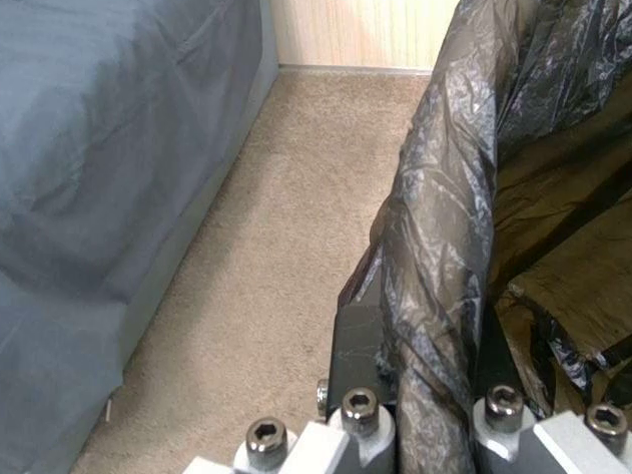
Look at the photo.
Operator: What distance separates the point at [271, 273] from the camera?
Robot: 765 mm or so.
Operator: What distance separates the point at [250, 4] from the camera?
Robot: 854 mm or so.
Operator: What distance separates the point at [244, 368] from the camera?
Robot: 670 mm or so.
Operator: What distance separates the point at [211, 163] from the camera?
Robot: 732 mm or so.
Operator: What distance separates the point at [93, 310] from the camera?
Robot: 508 mm or so.
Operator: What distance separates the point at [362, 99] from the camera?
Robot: 1016 mm or so.
